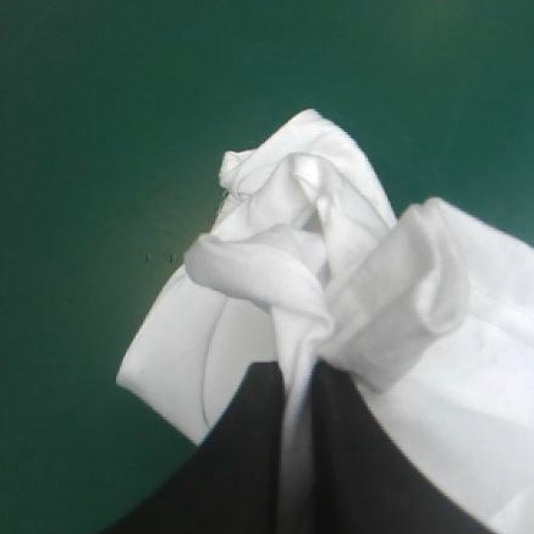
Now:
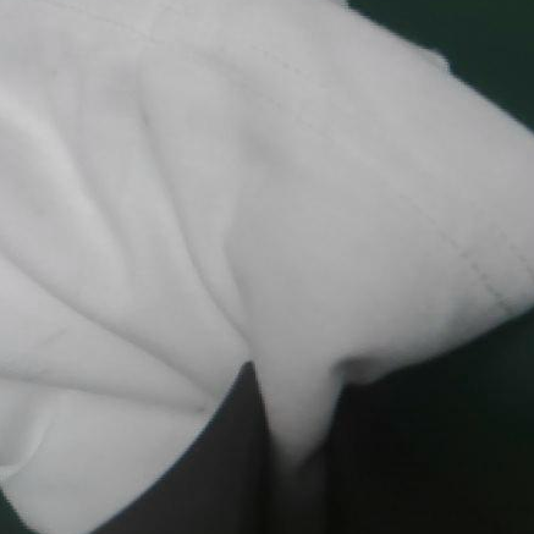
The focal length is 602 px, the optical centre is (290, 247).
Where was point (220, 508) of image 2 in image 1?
on the gripper
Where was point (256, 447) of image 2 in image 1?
on the gripper
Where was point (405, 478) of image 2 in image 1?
on the gripper
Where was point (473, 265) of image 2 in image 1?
out of view
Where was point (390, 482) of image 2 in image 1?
on the gripper
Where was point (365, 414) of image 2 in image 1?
on the gripper
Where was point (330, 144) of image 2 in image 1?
out of view
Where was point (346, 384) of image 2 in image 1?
on the gripper
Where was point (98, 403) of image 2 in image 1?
out of view
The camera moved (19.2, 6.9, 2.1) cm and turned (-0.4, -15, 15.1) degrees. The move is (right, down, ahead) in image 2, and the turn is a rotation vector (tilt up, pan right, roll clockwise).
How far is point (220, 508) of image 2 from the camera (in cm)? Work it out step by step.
Same point in image 1: it moves with the camera, so can't triangulate
Depth: about 7.1 cm
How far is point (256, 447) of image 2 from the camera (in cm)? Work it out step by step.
Same point in image 1: it moves with the camera, so can't triangulate
Depth: about 8.7 cm
